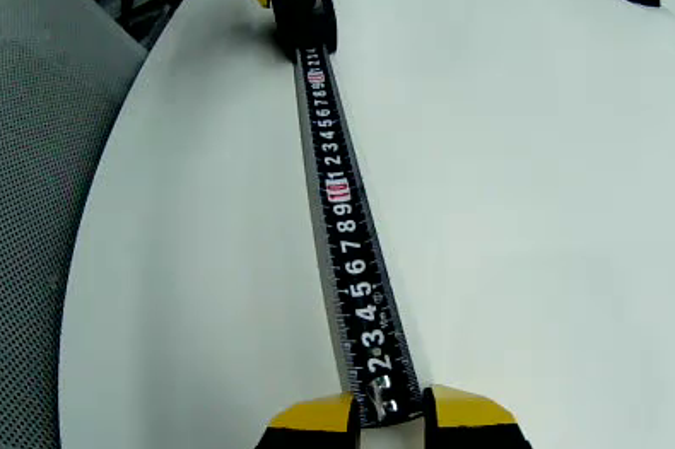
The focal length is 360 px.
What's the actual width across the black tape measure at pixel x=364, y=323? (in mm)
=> 26 millimetres
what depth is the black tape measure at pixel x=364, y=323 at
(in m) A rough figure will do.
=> 0.13 metres
